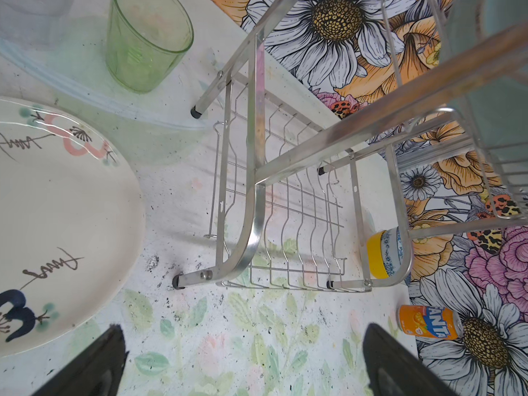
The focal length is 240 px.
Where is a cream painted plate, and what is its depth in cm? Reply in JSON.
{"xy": [27, 207], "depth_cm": 21.5}
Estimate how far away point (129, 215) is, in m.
0.257
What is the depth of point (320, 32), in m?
0.517
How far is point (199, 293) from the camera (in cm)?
30.3
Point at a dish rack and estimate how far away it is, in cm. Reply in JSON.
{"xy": [289, 163], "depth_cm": 16.9}
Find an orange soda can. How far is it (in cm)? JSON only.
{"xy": [425, 321], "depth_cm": 55.9}
